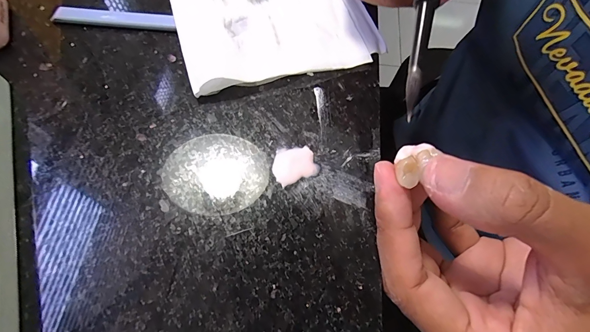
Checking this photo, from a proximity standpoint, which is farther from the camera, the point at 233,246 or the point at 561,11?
the point at 561,11

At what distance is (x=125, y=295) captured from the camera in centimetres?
11.3

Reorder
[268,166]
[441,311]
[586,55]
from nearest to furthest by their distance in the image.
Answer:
[441,311] < [268,166] < [586,55]

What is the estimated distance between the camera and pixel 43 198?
12.8 centimetres

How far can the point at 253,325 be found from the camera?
110mm

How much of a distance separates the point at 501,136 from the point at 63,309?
309 mm

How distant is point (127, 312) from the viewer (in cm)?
11.0

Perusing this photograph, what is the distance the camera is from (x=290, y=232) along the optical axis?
0.410 feet

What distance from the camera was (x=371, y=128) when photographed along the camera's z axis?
14.8 centimetres

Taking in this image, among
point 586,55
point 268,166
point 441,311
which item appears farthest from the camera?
point 586,55

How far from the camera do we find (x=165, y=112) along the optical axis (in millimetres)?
149

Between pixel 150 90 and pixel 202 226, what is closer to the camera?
pixel 202 226

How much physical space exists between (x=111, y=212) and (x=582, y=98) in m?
0.278

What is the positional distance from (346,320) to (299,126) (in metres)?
0.082

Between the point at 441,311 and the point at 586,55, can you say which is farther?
the point at 586,55

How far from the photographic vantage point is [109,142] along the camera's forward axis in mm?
141

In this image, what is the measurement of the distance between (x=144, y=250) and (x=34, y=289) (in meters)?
0.038

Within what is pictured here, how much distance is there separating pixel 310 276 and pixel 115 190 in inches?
3.38

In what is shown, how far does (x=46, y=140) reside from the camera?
0.140 meters

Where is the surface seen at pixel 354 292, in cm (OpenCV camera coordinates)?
(2.2, 4.6, 11.5)

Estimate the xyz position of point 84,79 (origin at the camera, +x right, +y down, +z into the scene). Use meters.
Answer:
(-0.103, -0.042, 0.156)

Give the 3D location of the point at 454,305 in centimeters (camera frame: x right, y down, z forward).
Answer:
(5.6, 4.9, 11.2)

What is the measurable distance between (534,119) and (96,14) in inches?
12.23
